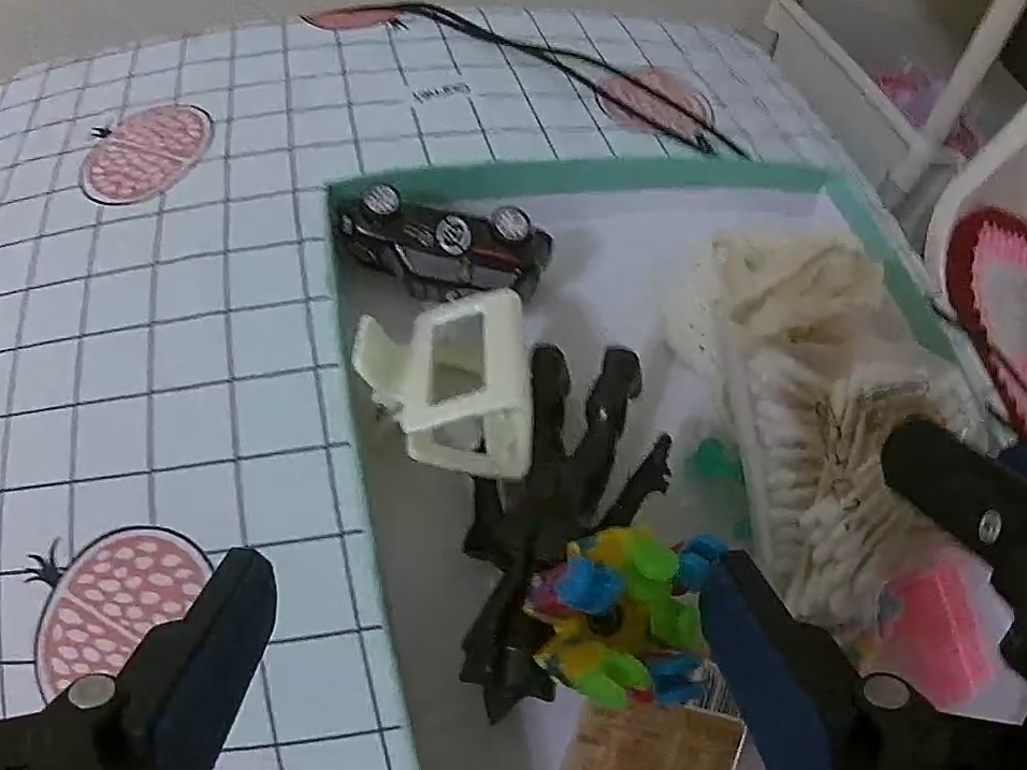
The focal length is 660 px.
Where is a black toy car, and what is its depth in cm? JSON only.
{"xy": [447, 255], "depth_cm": 21.0}
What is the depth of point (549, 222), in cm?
25.2
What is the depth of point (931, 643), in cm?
16.8
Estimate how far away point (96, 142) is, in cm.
26.4
